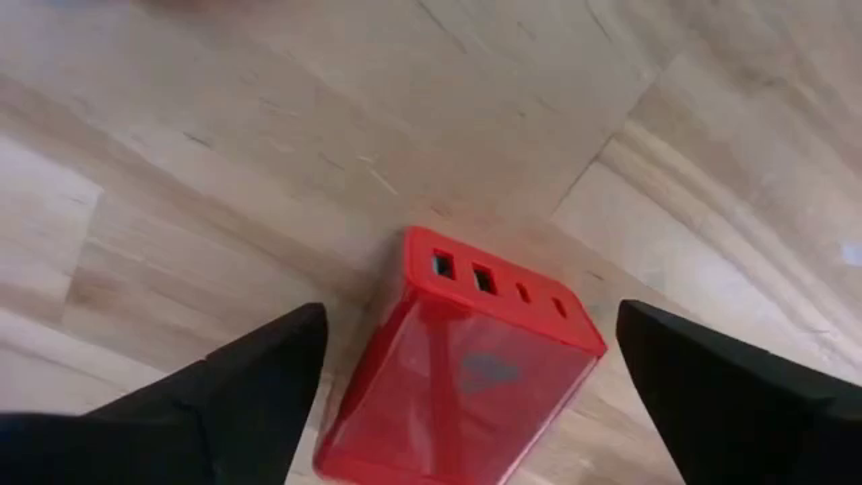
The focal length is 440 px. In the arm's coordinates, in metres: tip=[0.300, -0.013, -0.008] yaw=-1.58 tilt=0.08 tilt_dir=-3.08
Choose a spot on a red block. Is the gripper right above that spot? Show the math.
Red block: at (466, 364)
Spot straight below the gripper: (482, 315)
Gap right in the picture: about -0.005 m
Gap up in the picture: about 0.004 m
Picture right, in the arm's axes = (cos(yaw), sin(yaw)) = (cos(-1.58), sin(-1.58)) = (-0.009, -1.000)
Picture up, in the arm's axes = (-sin(yaw), cos(yaw)) = (1.000, -0.009)
Move = gap right * picture right + gap up * picture up = -0.005 * (-0.009, -1.000) + 0.004 * (1.000, -0.009) = (0.004, 0.005) m
New position = tip + move = (0.300, -0.013) + (0.004, 0.005) = (0.304, -0.008) m
Distance to move = sqrt(0.004^2 + 0.005^2) = 0.006 m
Lined up (within 0.02 m)? 0.006 < 0.02, so yes
